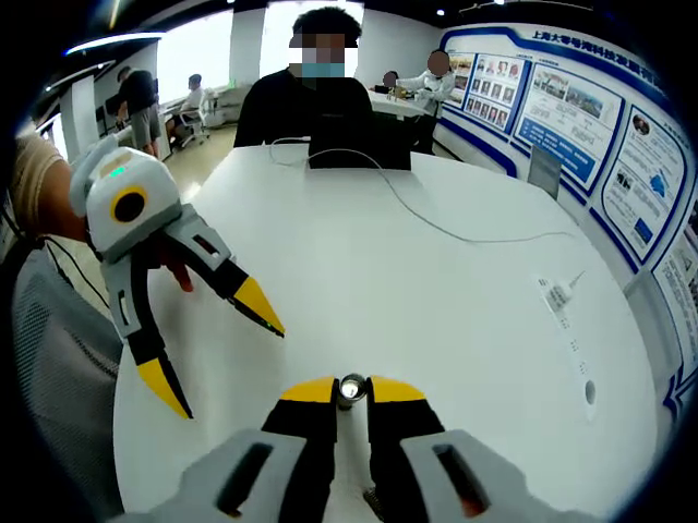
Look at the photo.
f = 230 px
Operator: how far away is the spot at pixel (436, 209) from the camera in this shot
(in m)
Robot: roughly 0.380 metres
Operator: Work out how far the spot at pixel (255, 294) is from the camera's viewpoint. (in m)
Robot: roughly 0.151 metres
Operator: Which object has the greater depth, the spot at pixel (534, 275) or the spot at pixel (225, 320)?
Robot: the spot at pixel (534, 275)
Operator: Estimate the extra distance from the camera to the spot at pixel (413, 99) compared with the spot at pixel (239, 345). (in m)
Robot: roughly 1.554 metres
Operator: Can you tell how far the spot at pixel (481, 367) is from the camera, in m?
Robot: roughly 0.194 metres
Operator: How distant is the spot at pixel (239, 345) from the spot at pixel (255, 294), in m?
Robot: roughly 0.070 metres
